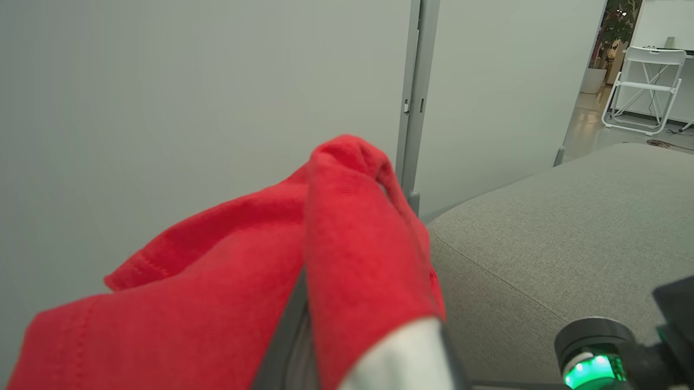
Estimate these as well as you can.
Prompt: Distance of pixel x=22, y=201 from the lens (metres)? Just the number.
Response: 0.387

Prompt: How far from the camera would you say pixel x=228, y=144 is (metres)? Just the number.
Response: 0.515

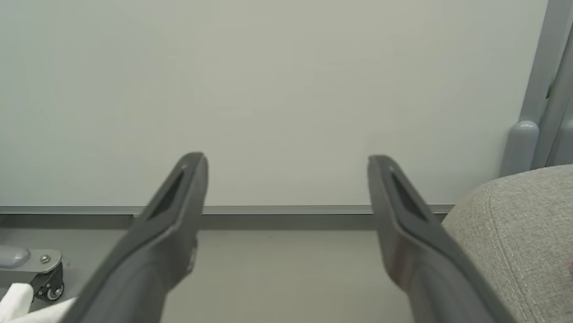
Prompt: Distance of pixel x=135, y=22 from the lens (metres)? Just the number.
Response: 0.521

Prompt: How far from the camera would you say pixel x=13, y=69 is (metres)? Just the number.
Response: 0.572

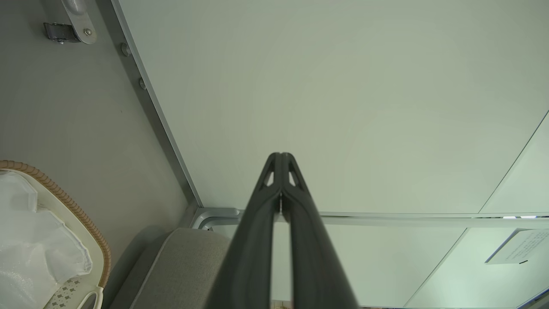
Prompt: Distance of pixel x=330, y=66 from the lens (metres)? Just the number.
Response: 0.517

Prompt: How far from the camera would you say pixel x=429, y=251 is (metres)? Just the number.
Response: 0.894

